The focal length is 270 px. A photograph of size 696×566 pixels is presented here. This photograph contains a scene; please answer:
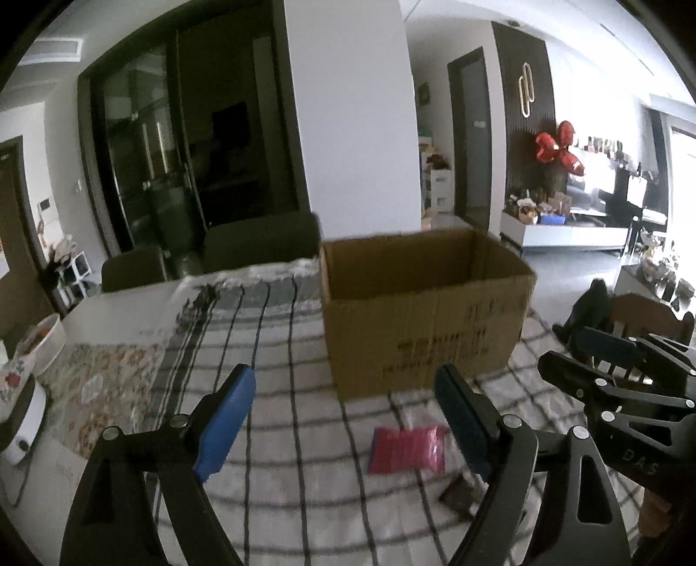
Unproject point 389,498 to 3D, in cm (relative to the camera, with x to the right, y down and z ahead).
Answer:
(4.3, 19.6, 20.2)

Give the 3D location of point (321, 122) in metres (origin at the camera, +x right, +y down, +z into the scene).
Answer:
(-0.116, -0.848, 1.106)

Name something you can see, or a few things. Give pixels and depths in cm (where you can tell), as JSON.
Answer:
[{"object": "floral mat", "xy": [100, 379]}, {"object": "red snack packet", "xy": [407, 449], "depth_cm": 23.0}, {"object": "dark brown snack packet", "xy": [461, 494], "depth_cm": 18.4}, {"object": "open cardboard box", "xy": [424, 305], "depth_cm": 23.6}]

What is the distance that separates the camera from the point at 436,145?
3.34m

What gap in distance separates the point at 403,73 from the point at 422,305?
1362mm

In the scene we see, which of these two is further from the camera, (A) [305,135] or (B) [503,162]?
(B) [503,162]

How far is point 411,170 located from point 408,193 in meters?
0.13

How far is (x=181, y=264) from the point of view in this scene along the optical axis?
5.233 feet

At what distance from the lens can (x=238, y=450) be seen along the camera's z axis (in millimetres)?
259

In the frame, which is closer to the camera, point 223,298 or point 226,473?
point 226,473

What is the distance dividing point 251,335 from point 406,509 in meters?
0.36

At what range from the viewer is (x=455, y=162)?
9.598 feet

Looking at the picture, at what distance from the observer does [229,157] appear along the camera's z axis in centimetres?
132.1

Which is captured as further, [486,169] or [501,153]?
[486,169]

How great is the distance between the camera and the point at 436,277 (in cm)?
38.7

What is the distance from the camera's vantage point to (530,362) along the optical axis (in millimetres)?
312

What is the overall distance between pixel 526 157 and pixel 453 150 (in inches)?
49.45

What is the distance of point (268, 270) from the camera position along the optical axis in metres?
0.65
